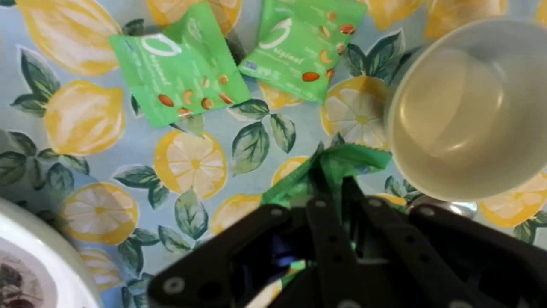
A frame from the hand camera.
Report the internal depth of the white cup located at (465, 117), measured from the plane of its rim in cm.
5.6 cm

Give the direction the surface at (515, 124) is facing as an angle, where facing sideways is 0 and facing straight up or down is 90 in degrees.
22 degrees

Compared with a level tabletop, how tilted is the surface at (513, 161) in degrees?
72 degrees

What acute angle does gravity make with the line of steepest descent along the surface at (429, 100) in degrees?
89 degrees

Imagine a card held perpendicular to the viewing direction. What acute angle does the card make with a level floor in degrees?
21 degrees

